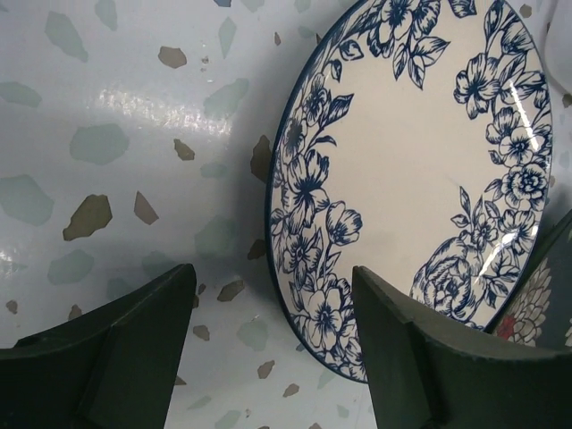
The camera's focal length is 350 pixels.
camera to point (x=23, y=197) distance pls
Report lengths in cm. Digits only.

11.8

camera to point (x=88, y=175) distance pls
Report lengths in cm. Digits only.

12.6

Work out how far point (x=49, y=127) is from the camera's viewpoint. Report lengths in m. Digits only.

0.118

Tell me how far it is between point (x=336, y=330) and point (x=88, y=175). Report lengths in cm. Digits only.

13.4

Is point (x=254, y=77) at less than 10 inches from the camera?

yes

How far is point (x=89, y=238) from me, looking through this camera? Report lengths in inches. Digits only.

5.1

